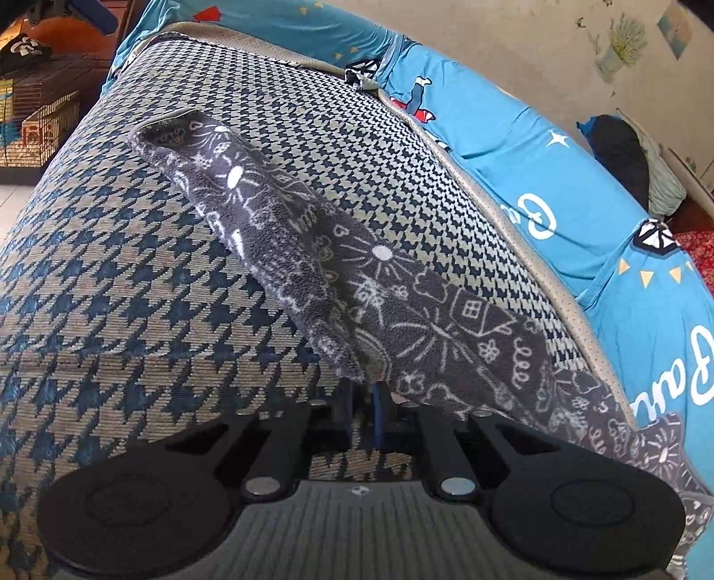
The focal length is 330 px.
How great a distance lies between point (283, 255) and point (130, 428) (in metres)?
0.123

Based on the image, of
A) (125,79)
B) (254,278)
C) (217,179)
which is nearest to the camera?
(254,278)

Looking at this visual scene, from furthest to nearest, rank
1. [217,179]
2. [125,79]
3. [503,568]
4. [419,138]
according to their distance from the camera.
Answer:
[419,138] > [125,79] > [217,179] > [503,568]

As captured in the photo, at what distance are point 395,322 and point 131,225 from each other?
17.3 cm

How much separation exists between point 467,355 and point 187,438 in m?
0.158

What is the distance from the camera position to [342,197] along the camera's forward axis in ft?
0.939

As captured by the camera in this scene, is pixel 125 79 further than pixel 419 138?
No

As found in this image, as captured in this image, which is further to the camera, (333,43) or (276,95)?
(333,43)

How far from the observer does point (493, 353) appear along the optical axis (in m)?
0.206

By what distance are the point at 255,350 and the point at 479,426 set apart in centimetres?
11.7

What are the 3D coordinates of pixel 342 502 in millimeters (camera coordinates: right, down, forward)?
(-3, 35, 53)

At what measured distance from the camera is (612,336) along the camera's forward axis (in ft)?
0.990

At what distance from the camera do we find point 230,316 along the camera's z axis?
165mm

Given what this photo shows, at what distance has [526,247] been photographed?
1.236 feet

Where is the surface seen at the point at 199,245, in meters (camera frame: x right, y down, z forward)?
(-0.096, -0.039, 0.183)

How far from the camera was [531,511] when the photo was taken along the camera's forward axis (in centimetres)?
4.5

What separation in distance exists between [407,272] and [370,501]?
0.197 m

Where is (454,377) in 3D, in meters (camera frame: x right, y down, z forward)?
(0.052, 0.037, 0.174)

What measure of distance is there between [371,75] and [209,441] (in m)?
0.833

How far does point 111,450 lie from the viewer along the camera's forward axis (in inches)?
3.75

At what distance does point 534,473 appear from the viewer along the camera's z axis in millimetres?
56

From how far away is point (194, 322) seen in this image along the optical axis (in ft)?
0.495

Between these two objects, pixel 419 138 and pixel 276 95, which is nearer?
pixel 276 95
